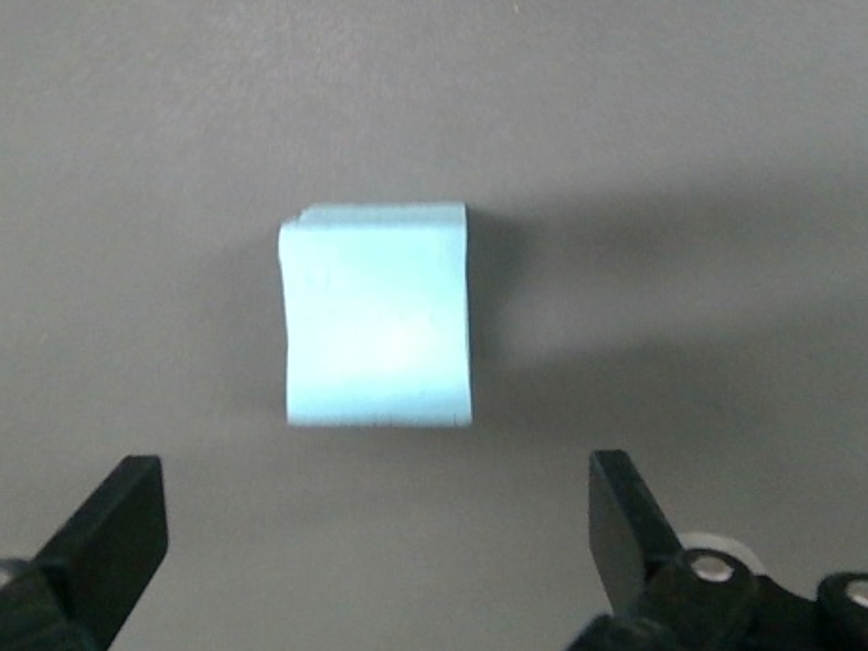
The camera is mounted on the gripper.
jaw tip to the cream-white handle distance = no cream-white handle visible
blue block in view = true
